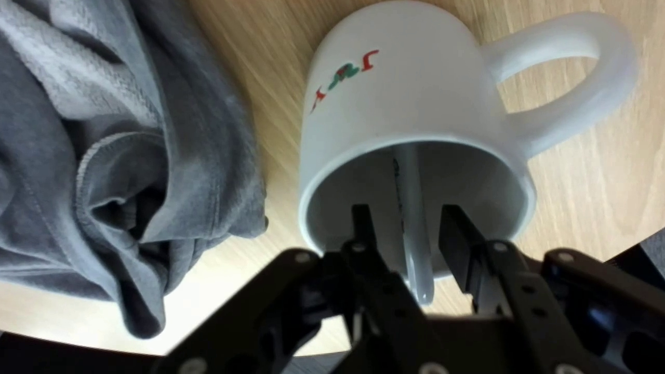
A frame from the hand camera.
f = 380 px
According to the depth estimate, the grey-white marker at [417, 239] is 6.5 in from the camera.
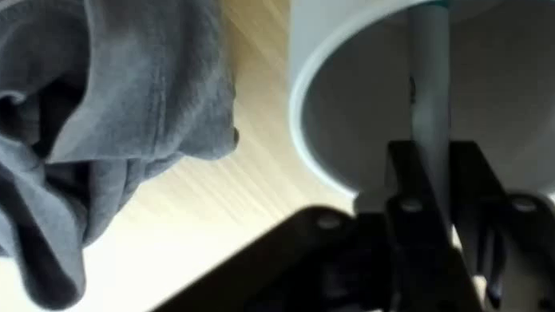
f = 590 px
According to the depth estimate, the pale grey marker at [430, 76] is 6.5 in from the camera.
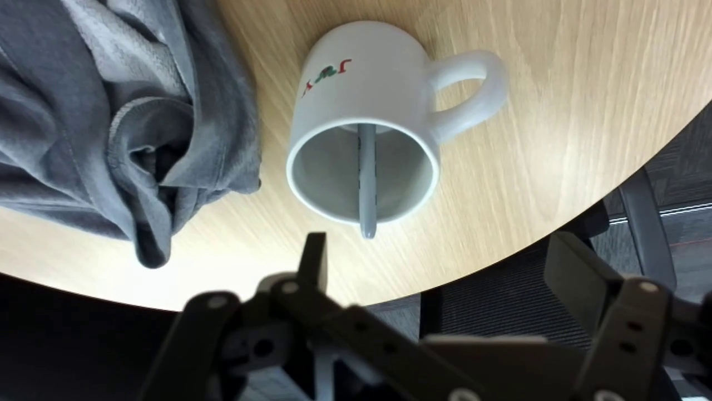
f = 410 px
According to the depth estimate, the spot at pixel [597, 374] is 2.9 in from the camera.
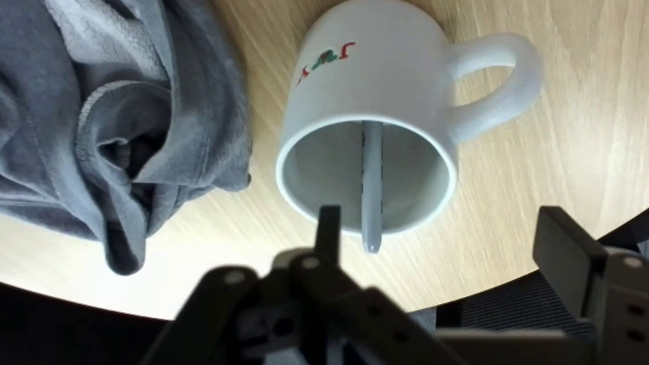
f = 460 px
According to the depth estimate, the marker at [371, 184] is 9.7 in from the camera.
